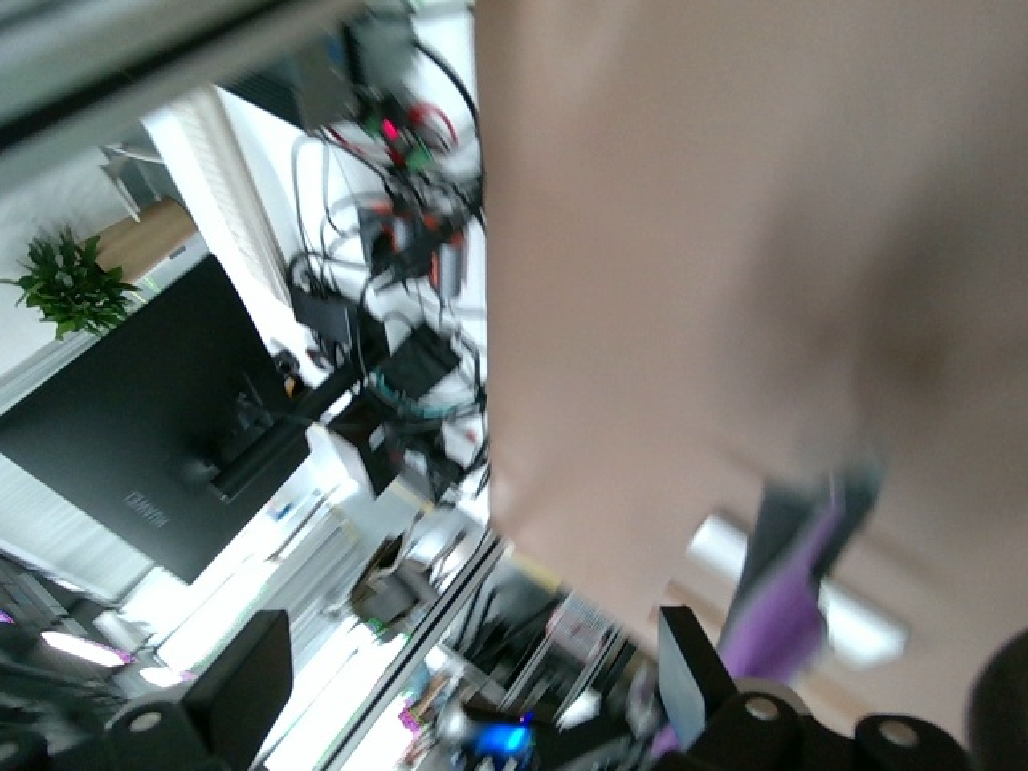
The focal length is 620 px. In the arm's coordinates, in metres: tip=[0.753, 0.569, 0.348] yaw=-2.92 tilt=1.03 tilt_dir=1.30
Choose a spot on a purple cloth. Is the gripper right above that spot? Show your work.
Purple cloth: pixel (786, 601)
Going straight down, the gripper lands at: (901, 66)
Gap right in the image ≈ 0.094 m, ignoring height (the point only appears left of the landing spot because of the viewpoint)
Gap up in the image ≈ -0.181 m
Image right, in the arm's axes = (cos(yaw), sin(yaw)) = (cos(-2.92), sin(-2.92)) = (-0.976, -0.220)
Image up, in the arm's axes = (-sin(yaw), cos(yaw)) = (0.220, -0.976)
Move = gap right × image right + gap up × image up = 0.094 × (-0.976, -0.220) + (-0.181) × (0.220, -0.976) = (-0.132, 0.156) m
New position = tip + move = (0.753, 0.569) + (-0.132, 0.156) = (0.621, 0.725) m
Distance to move = √((-0.132)² + 0.156²) = 0.204 m
Lined up (within 0.02 m)? 0.204 ≥ 0.02, so no
